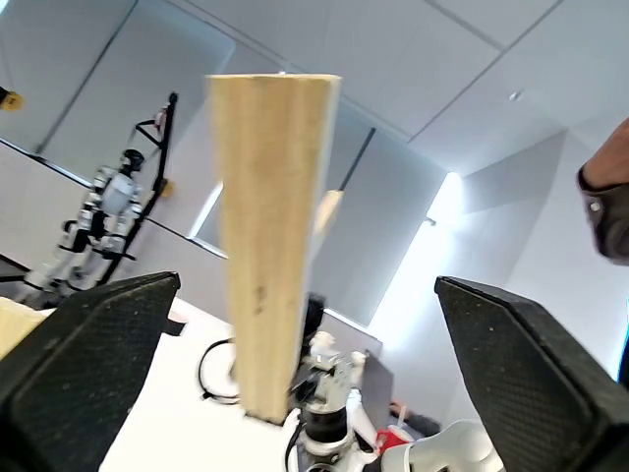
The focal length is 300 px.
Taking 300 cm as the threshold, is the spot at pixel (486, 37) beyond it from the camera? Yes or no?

no

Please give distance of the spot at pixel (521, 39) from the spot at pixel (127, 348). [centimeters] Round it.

~205 cm

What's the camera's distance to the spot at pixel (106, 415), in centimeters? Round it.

That's 7 cm.

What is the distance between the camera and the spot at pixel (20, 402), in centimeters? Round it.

5 cm.

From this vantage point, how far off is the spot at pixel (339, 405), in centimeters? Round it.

Approximately 37 cm.

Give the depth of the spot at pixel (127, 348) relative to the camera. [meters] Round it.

Approximately 0.07 m.

